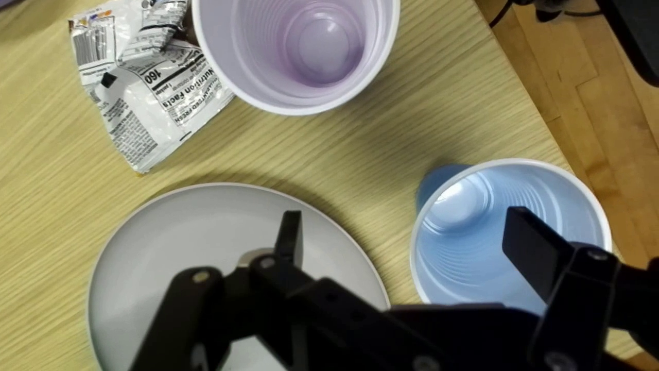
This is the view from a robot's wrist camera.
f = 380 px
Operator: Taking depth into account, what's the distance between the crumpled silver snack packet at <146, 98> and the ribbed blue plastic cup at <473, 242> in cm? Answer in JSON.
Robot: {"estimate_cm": 25.9}
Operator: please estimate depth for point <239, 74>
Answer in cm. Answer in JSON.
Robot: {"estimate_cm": 18.8}
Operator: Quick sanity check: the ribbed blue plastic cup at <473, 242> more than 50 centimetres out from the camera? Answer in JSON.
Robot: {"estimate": false}
